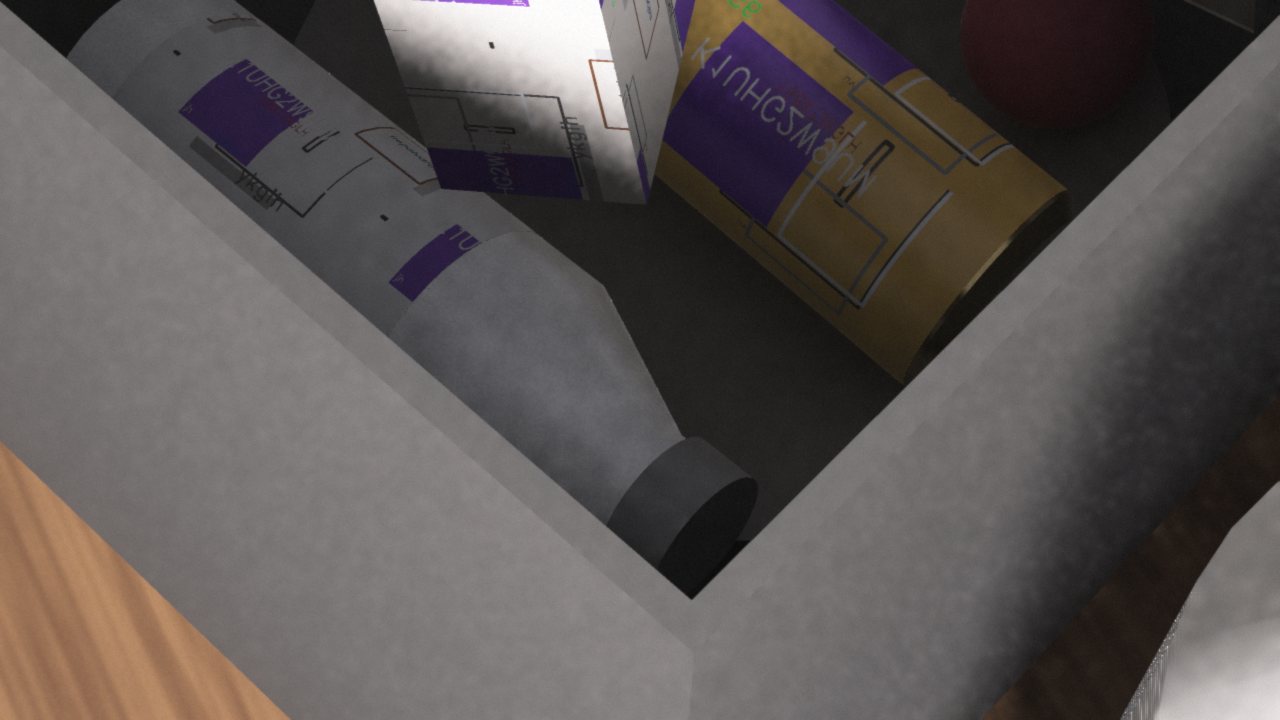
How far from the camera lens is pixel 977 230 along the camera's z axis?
1.539ft

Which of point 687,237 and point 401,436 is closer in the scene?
point 401,436

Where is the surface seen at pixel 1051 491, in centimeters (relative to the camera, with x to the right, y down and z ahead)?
(6.6, 2.1, 37.4)

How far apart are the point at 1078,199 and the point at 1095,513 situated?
123mm

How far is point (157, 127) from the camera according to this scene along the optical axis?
47.0cm

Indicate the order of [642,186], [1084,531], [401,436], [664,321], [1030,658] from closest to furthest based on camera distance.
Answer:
[401,436] < [642,186] < [1084,531] < [1030,658] < [664,321]

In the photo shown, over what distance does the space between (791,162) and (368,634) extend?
0.152 metres

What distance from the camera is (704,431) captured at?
0.507 m

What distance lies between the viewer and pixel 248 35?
48.3cm

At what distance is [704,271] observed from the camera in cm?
53.1

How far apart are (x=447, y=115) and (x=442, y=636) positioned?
0.095 meters

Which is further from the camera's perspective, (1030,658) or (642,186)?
(1030,658)

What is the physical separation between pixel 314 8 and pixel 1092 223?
0.296 meters

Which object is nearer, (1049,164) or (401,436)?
(401,436)

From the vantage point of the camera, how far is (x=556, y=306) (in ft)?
1.457

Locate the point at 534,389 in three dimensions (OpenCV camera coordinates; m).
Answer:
(-0.020, 0.005, 0.438)

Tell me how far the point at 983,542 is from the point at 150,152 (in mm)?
141

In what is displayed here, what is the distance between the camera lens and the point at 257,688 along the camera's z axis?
0.490m

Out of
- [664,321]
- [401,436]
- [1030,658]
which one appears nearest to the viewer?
[401,436]

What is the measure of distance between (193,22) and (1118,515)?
0.690 feet

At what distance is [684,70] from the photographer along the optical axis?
48.5 centimetres

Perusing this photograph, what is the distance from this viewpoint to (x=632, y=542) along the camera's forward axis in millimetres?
434

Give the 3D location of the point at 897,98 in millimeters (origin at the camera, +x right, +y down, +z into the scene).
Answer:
(53, -53, 481)
